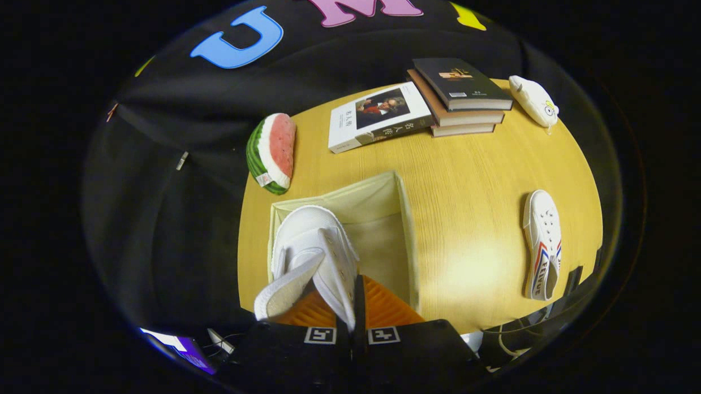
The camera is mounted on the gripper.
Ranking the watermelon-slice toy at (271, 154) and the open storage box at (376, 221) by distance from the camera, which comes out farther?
The watermelon-slice toy.
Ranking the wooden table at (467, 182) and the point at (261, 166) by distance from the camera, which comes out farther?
The point at (261, 166).
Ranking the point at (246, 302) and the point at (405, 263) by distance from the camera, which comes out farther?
The point at (246, 302).
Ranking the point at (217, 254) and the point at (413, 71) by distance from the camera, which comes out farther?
The point at (217, 254).
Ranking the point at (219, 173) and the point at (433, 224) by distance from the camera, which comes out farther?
The point at (219, 173).
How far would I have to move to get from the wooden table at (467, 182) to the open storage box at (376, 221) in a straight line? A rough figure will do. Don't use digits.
Twenty-one centimetres.
